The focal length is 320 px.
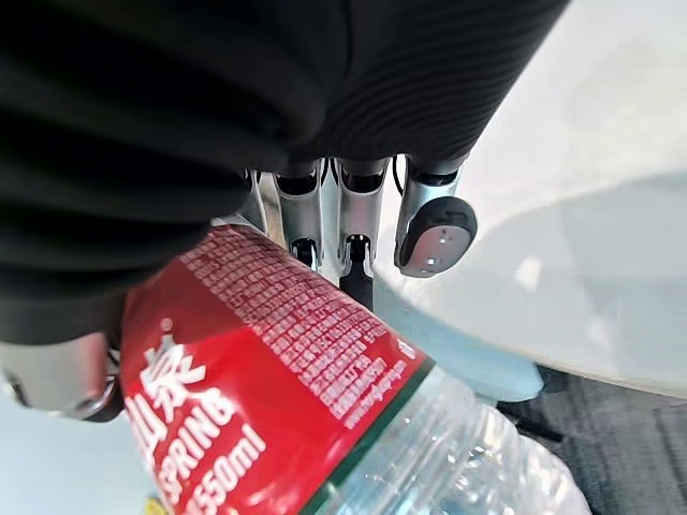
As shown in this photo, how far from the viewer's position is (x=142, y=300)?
0.08m

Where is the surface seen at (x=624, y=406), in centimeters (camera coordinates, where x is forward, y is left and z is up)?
(51.6, -46.7, -21.9)

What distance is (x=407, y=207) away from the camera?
0.358 feet

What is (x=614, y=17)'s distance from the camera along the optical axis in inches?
5.83

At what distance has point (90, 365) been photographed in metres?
0.08

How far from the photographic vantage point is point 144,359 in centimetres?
7.8

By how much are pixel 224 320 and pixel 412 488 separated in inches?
2.16

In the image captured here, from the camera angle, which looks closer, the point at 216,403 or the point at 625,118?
the point at 216,403

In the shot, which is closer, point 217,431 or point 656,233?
point 217,431

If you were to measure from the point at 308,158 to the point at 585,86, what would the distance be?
16.9cm

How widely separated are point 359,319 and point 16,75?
7.3cm

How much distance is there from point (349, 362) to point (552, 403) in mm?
709

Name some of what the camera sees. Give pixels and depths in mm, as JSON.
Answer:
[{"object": "red label", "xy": [267, 365], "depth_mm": 74}]

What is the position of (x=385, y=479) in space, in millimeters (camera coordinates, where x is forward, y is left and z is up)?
(65, -10, -42)

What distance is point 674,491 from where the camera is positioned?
0.43m

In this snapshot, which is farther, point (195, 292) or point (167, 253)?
point (195, 292)

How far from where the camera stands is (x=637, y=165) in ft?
0.50

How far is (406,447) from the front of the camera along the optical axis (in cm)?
6.8
